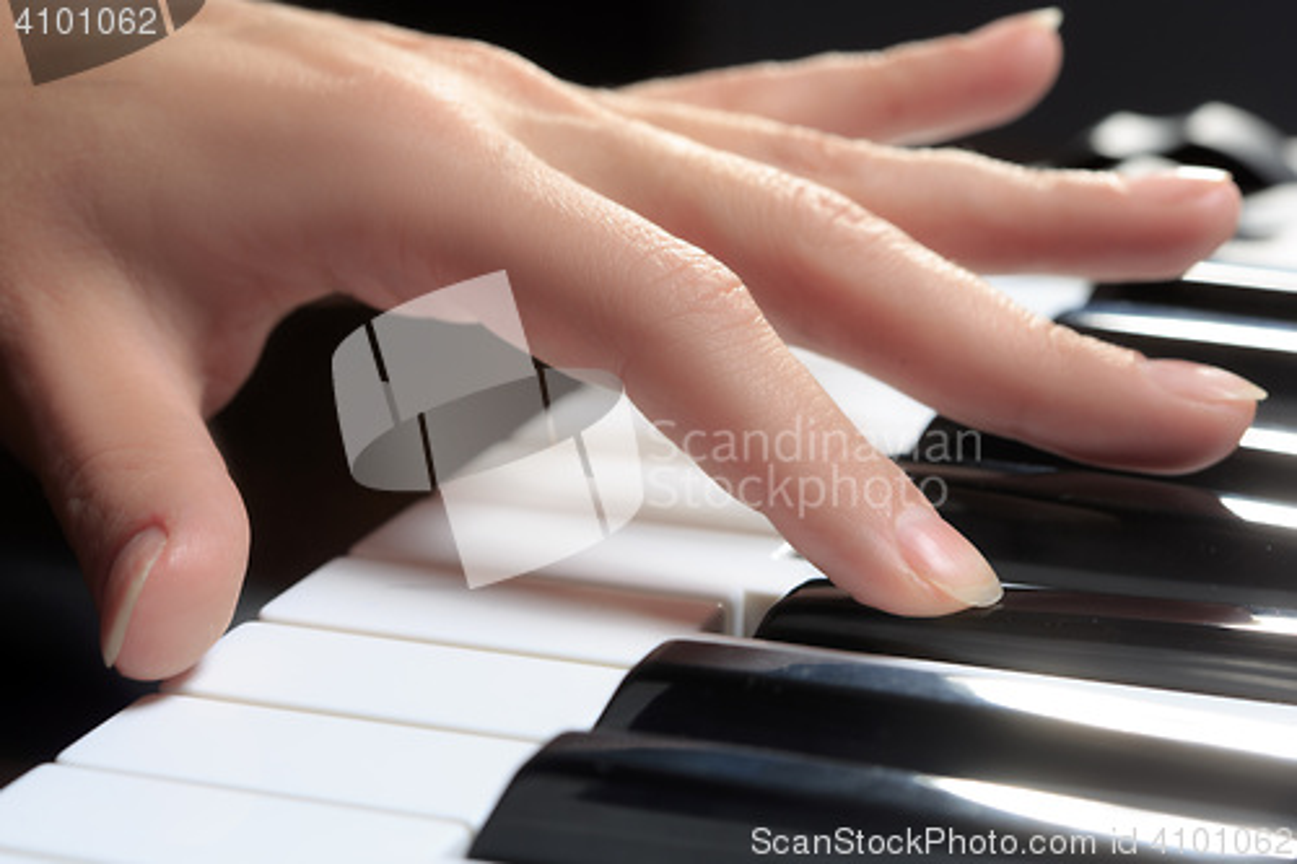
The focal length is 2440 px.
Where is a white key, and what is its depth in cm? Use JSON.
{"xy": [304, 758], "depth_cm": 26.2}
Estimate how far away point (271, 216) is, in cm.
33.8
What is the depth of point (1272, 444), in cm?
32.1
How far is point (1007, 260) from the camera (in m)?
0.384
